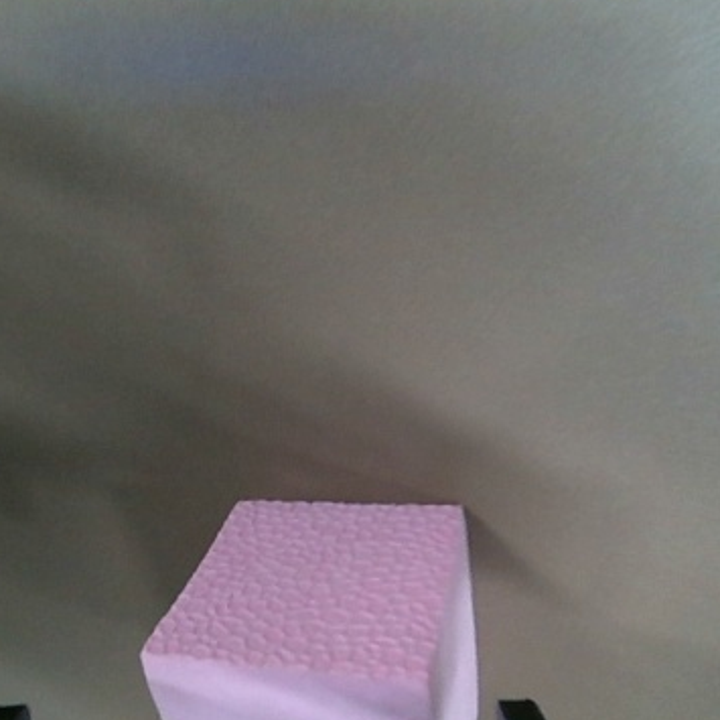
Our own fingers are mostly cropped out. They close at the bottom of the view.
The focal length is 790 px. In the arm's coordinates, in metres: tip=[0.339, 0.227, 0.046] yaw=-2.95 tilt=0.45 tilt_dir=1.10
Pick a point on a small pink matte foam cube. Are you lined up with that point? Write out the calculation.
Small pink matte foam cube: at (325, 700)
Where the gripper would land: (267, 712)
Gap right in the picture ≈ 0.014 m
Gap up in the picture ≈ 0.017 m
Picture right, in the arm's axes = (cos(yaw), sin(yaw)) = (cos(-2.95), sin(-2.95)) = (-0.982, -0.190)
Picture up, in the arm's axes = (-sin(yaw), cos(yaw)) = (0.190, -0.982)
Move = gap right * picture right + gap up * picture up = 0.014 * (-0.982, -0.190) + 0.017 * (0.190, -0.982) = (-0.011, -0.019) m
Goal = tip + move = (0.339, 0.227) + (-0.011, -0.019) = (0.328, 0.208) m
Length of the move = sqrt((-0.011)^2 + (-0.019)^2) = 0.022 m
Lined up (within 0.02 m)? 0.022 >= 0.02, so no
